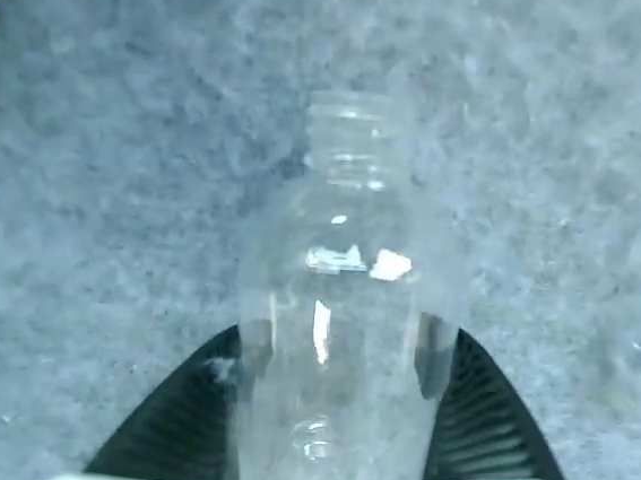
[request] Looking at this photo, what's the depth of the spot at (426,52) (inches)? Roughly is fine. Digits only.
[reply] 4
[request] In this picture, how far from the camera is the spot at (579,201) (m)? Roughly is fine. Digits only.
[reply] 0.12
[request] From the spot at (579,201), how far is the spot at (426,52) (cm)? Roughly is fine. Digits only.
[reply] 5
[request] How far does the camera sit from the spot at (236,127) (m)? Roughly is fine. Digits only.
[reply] 0.12
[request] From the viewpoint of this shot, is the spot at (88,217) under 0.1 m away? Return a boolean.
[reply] false
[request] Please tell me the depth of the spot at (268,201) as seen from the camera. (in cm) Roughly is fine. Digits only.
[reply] 12
